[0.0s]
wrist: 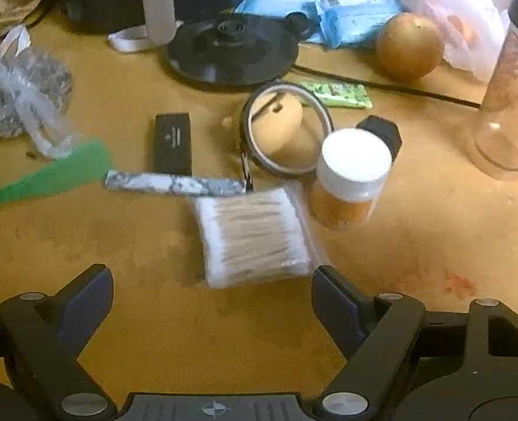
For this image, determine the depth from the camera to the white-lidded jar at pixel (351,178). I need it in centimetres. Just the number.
30.6
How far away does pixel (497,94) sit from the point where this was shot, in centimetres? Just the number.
34.9
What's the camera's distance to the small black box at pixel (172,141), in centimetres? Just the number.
38.0
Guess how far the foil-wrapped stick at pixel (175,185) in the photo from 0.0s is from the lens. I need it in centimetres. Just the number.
35.9
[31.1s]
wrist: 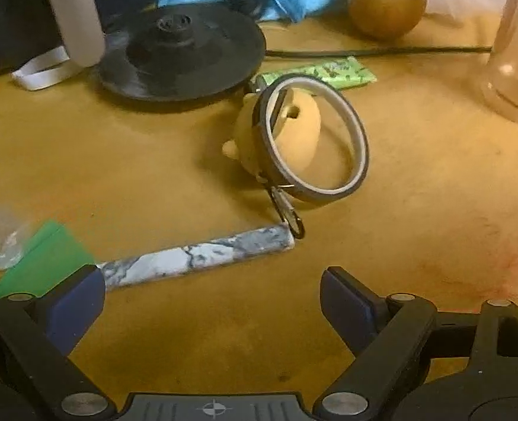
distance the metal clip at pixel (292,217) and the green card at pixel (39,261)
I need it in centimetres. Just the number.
15.5
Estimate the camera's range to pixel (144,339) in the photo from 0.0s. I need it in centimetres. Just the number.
29.1
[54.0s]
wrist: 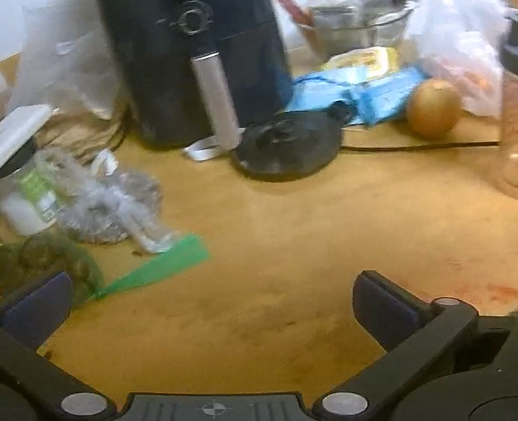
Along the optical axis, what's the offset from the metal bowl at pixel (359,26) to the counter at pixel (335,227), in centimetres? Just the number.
-16.4
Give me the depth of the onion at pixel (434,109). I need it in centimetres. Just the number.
51.4
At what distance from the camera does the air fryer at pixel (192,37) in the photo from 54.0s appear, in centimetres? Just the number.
53.7
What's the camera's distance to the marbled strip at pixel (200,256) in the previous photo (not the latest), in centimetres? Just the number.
24.7
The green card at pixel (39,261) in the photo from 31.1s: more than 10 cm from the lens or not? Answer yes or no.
Yes
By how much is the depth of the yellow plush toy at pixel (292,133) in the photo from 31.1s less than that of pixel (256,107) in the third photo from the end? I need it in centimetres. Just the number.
11.0
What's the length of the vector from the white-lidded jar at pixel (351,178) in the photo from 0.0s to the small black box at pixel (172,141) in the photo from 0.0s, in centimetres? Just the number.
16.4
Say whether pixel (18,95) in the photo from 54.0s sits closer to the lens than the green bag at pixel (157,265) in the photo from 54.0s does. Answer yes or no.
No
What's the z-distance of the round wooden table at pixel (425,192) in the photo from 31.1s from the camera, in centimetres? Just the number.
29.0
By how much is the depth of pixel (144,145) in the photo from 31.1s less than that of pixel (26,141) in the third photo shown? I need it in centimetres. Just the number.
22.1
